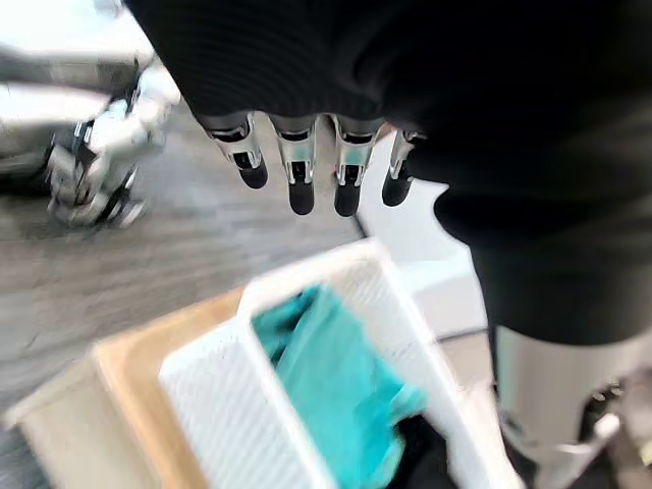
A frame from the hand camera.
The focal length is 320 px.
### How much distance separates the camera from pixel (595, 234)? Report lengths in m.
I'd say 0.05 meters.

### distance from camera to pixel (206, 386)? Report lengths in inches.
Pixel (206, 386) sits about 10 inches away.

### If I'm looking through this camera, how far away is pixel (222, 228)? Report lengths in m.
Maybe 0.93 meters.

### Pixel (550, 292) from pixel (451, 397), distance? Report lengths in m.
Around 0.36 meters, point to point.

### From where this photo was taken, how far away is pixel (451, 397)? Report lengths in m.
0.37 meters or so.

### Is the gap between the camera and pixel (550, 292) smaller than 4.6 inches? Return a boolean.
True

